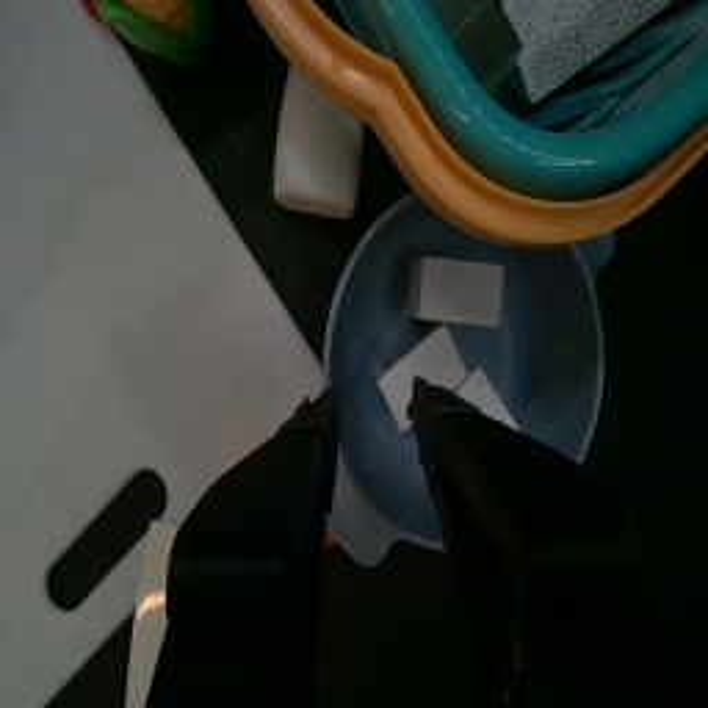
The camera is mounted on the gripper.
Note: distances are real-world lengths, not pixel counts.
Please compute the straight-line distance between point column 255, row 355 and point column 73, row 286. No need to be exact.
About 9 cm.
Depth reading at point column 164, row 89? No need to be exact.
It's 21 cm away.
i need the depth for point column 255, row 355
No need to be exact.
Maybe 22 cm.
